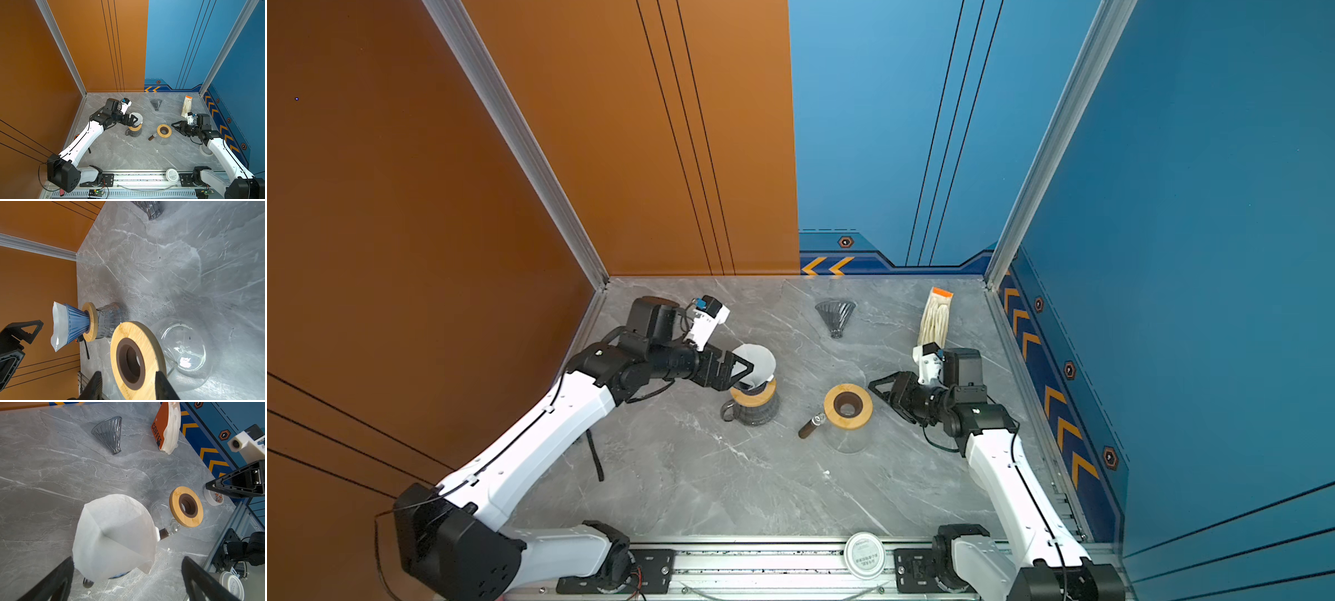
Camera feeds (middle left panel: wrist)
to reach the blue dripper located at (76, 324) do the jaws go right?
No
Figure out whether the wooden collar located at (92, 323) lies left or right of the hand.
Left
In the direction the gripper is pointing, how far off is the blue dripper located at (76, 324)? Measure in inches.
6.8 inches
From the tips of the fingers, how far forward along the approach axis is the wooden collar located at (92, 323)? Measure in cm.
18.9 centimetres
